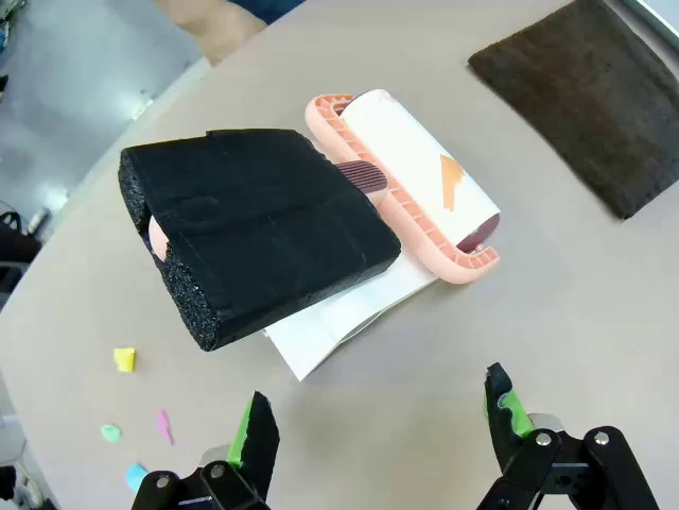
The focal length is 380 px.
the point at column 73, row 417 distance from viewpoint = 9 inches
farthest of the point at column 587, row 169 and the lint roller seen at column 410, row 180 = the point at column 587, row 169
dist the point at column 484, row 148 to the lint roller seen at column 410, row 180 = 4 inches
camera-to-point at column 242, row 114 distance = 11 inches
